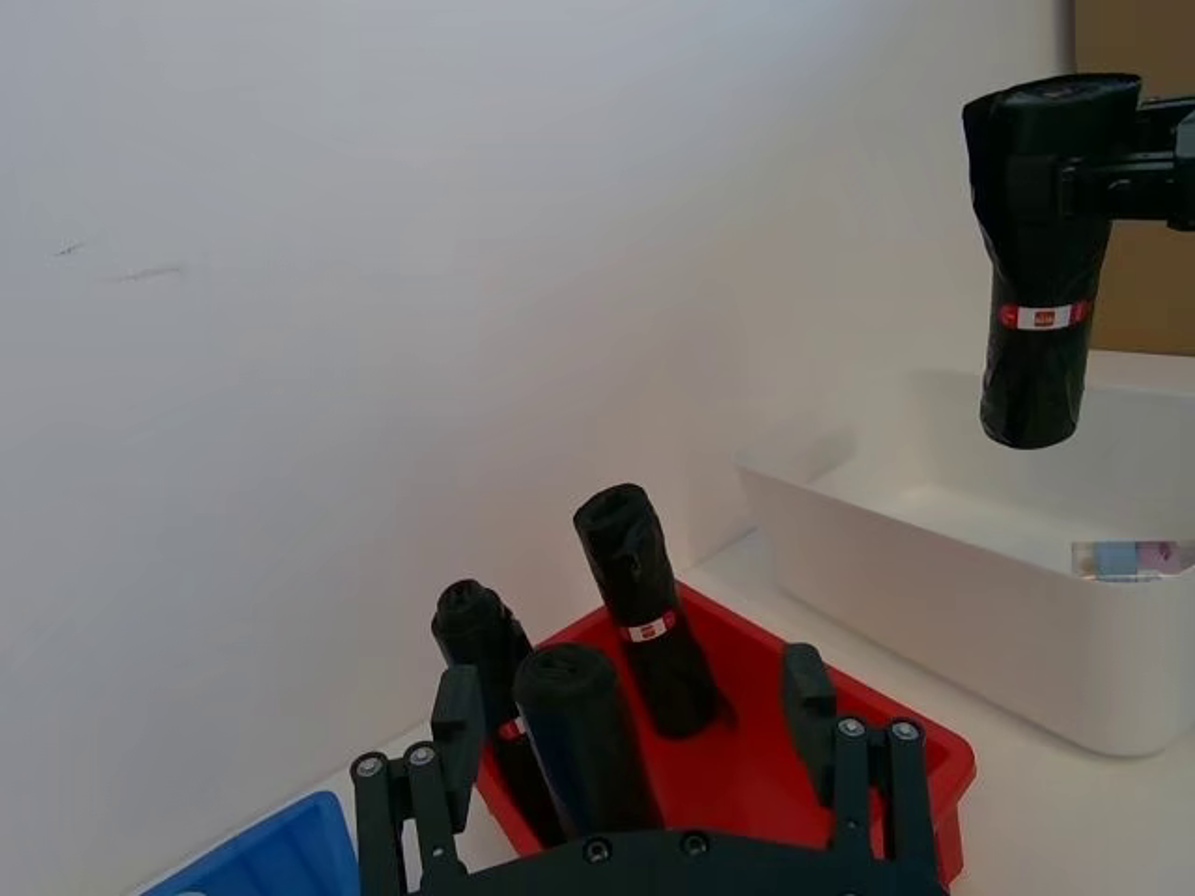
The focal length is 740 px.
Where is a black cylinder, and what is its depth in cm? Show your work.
Location: (583, 738)
Edge pixels: (536, 757), (632, 727)
Size in pixels = √((632 − 536)² + (757 − 727)²) = 101 px
Actual size ≈ 3.8 cm
Distance from the camera = focal length × actual size / size in pixels = 740 × 3.8 / 101 = 27.8 cm
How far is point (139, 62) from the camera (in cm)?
39.5
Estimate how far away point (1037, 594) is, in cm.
34.0
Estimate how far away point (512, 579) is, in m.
0.55
